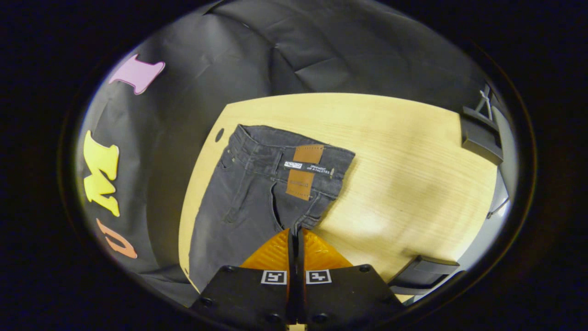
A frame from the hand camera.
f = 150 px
Q1. What's the distance from my viewpoint to the surface at 240,79 (centimetres)? Roughly is fine. Answer in JSON.
A1. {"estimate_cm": 48}

Q2. the waistband near 276,149 or the surface at 346,80 nearer to camera
Answer in JSON.
A2. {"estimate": "waistband near 276,149"}

Q3. How much distance separates the camera from the surface at 352,73 (centimetres)? Roughly is fine. Answer in JSON.
A3. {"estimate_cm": 57}

Q4. Say whether the surface at 283,76 is located less than 150 centimeters from the camera that shot this. Answer in JSON.
A4. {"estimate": true}

Q5. More than 30 centimeters between the camera and the surface at 402,122? Answer in JSON.
A5. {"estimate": false}

Q6. Depth estimate for the surface at 401,85, please. Give it in centimetres. Roughly is fine. Answer in JSON.
A6. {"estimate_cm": 50}

